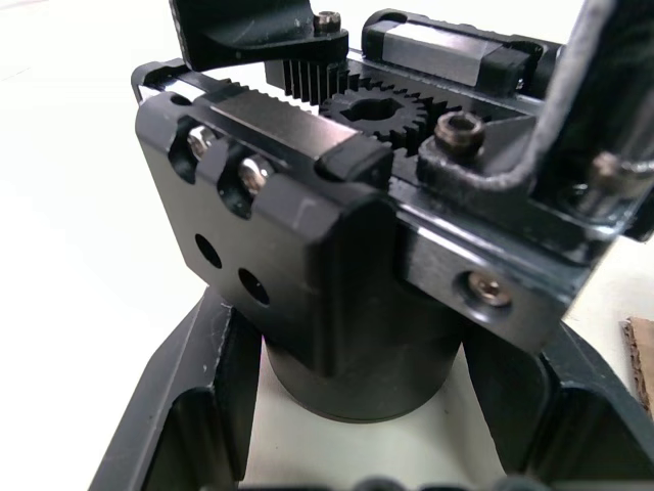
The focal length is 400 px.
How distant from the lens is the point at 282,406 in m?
0.091

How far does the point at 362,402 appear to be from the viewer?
0.250ft

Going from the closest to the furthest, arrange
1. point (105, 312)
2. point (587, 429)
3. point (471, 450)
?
point (587, 429)
point (471, 450)
point (105, 312)

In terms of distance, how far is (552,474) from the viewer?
63 mm

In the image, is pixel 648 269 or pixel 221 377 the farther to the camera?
pixel 648 269

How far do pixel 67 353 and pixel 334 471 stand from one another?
0.070 meters

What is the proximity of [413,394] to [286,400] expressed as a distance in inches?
1.20

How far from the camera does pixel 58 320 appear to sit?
0.105 m

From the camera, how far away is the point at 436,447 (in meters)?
0.084

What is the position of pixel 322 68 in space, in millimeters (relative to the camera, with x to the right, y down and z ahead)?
(-1, -34, 78)

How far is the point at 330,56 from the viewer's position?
78 millimetres

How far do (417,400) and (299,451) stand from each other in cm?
2.7

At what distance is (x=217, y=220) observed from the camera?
0.054 metres

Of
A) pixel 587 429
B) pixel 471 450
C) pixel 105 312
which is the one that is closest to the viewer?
pixel 587 429

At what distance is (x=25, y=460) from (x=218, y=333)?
56mm

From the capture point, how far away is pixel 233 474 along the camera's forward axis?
0.065 metres

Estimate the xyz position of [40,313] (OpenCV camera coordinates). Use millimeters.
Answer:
(-76, 19, 106)

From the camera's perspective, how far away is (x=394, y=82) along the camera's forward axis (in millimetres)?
73

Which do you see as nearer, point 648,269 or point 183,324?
point 183,324

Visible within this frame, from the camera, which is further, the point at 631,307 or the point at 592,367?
the point at 631,307

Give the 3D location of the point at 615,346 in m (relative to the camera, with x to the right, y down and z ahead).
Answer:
(0.073, 0.026, 0.100)

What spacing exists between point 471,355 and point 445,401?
0.064 feet
